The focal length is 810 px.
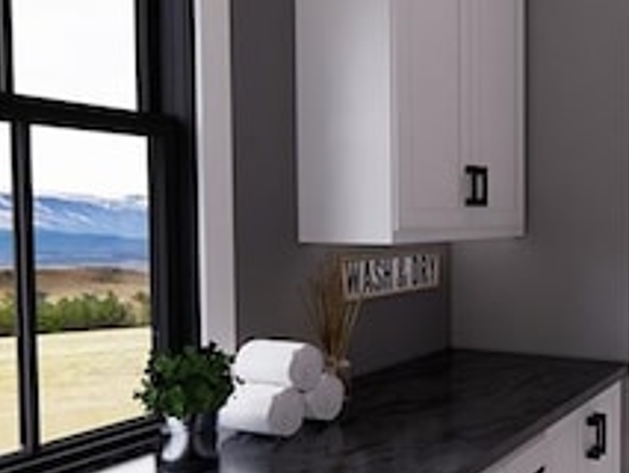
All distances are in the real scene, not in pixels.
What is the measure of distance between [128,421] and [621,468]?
1.60 m

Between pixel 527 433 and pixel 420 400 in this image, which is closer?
pixel 527 433

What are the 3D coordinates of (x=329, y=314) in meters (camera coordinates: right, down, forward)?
(0.06, 0.22, 2.28)

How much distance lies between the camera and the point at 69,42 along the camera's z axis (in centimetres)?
191

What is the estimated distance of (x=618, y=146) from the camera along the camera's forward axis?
101 inches

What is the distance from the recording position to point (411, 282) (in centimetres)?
276

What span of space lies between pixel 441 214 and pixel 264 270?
20.1 inches

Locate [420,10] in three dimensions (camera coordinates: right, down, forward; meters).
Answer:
(0.30, -0.61, 2.20)

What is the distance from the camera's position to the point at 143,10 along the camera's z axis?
6.74 ft

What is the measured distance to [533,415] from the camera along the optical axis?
6.39ft

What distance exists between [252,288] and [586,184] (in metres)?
1.21

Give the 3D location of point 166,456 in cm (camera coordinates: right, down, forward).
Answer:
(-27, 44, 175)

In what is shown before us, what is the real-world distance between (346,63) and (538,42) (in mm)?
903

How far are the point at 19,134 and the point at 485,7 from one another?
1.40 meters

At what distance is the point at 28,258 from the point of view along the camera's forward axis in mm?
1795

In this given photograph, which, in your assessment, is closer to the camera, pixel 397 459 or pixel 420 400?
pixel 397 459

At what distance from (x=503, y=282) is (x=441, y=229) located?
0.65 m

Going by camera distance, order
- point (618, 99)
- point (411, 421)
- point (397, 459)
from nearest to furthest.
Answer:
point (397, 459), point (411, 421), point (618, 99)

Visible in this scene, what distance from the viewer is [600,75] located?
2.60 meters

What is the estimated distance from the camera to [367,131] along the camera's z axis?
215cm

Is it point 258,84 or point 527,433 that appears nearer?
point 527,433

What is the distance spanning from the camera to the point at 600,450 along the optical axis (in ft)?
7.65

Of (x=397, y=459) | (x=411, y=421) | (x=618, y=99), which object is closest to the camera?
(x=397, y=459)
